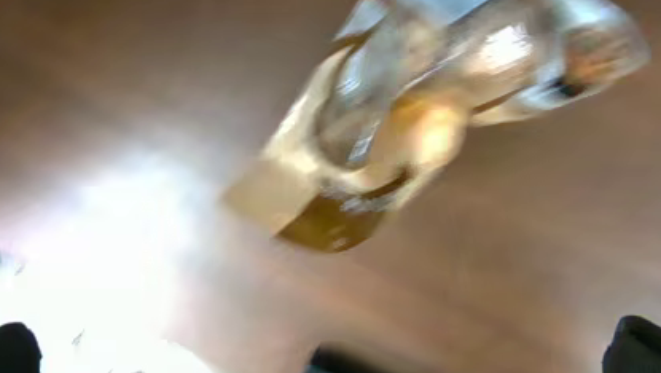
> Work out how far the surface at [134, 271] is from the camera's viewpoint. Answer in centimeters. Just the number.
39.9
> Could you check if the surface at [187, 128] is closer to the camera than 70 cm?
yes
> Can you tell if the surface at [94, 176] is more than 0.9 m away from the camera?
no
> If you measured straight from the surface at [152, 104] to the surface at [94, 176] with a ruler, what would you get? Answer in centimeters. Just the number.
7.7
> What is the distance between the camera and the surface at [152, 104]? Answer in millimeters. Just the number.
353
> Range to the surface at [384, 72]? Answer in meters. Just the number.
0.270
